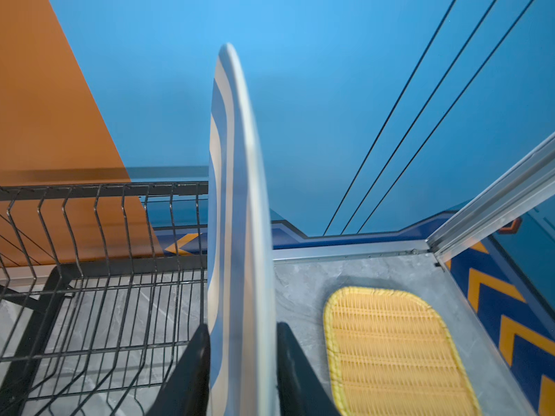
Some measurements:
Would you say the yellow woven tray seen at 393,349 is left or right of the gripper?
right
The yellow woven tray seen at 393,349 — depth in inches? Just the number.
14.6
